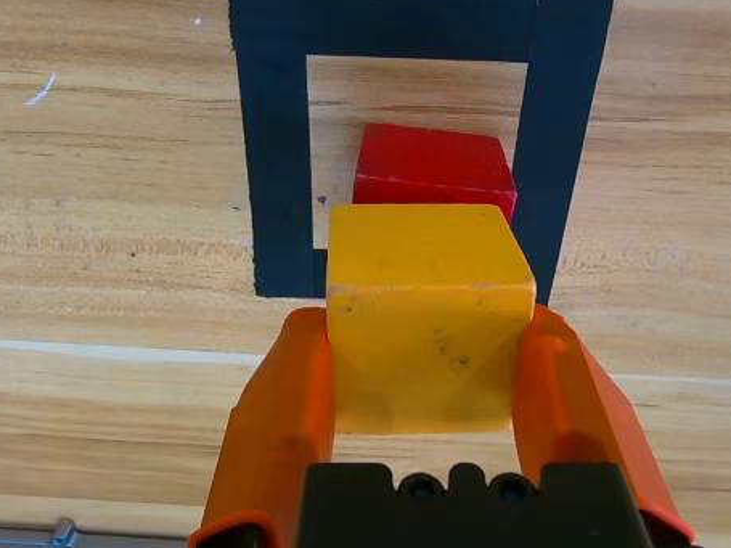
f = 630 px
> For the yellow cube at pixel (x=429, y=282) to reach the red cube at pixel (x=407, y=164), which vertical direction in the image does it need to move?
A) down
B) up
B
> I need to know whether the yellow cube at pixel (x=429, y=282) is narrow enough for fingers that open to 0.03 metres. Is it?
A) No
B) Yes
A
